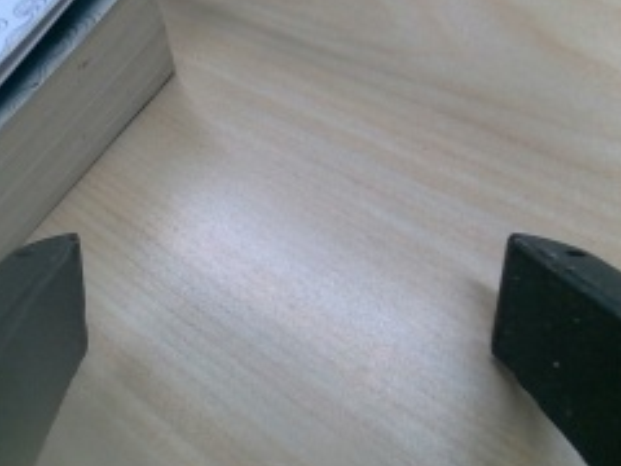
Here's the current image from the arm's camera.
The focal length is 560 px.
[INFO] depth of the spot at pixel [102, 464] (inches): 3.9
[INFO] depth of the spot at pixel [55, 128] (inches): 4.2
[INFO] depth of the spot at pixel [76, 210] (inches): 4.8
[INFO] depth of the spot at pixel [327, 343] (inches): 4.3
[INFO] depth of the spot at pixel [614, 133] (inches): 5.1
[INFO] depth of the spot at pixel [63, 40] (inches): 3.9
